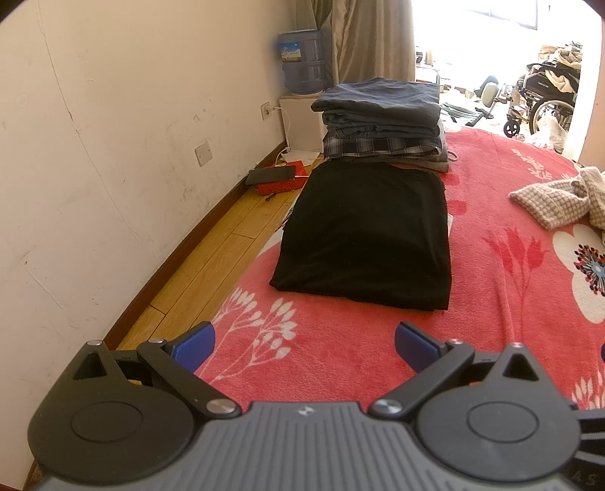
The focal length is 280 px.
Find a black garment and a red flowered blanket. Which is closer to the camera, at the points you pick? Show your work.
Black garment: at (366, 229), depth ≈ 34.8 cm
Red flowered blanket: at (526, 283), depth ≈ 31.1 cm
Depths: 31.1 < 34.8
Closer to the camera: red flowered blanket
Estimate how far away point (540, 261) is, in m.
0.33
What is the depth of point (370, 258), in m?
0.34
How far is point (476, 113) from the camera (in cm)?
129.4
